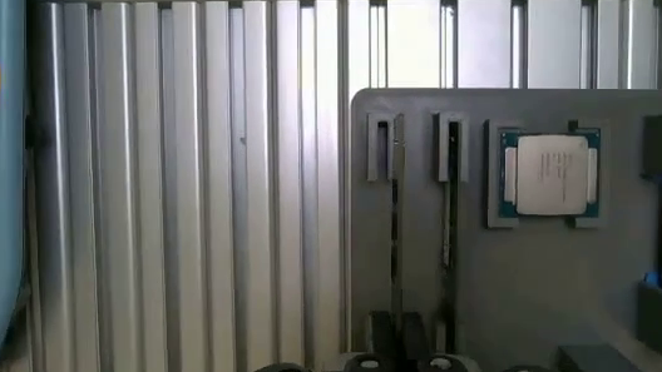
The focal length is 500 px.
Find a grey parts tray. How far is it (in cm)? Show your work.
Position in the image: (542, 284)
Edge pixels: (352, 236), (657, 250)
Size in the image = sqrt((657 - 352)^2 + (250 - 236)^2) = 305 px
Real size: about 17.0 cm
Depth = focal length * real size / size in the image = 500 * 17.0 / 305 = 27.9 cm
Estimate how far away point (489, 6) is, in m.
0.28
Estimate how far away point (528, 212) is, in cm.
25.9
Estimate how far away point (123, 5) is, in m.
0.28
